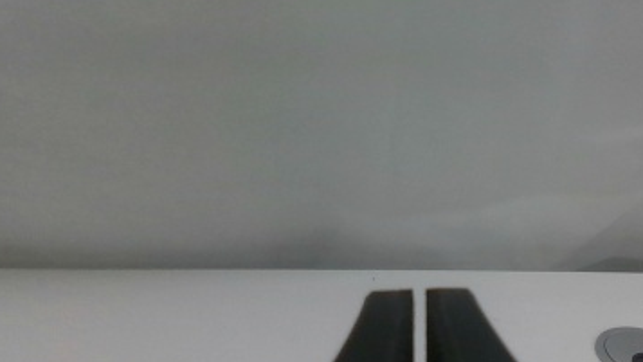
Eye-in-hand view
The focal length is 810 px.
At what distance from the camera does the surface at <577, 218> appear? about 25.4 in
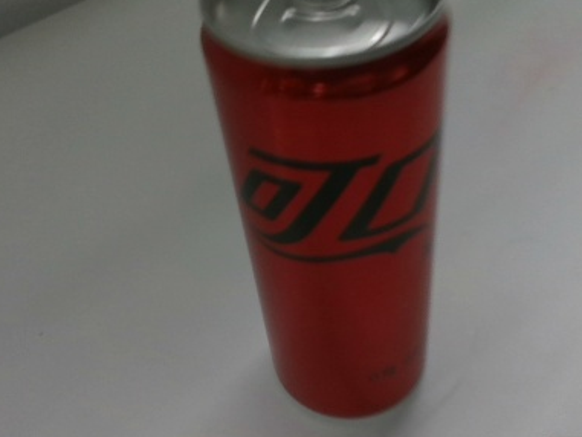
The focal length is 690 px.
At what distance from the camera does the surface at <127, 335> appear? about 9.6 in
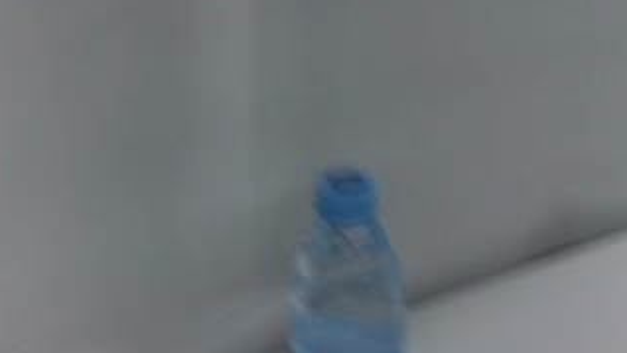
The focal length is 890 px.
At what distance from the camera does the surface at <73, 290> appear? about 18.7 in
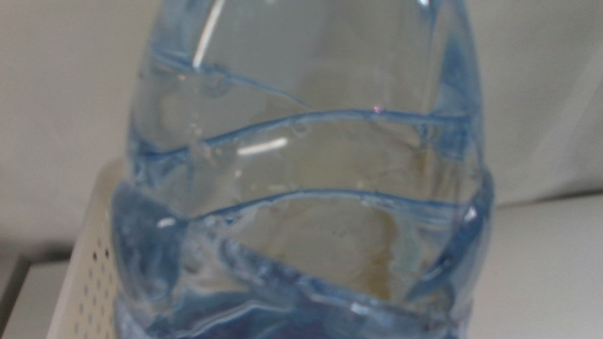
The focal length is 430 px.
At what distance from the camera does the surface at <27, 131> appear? about 12.8 in
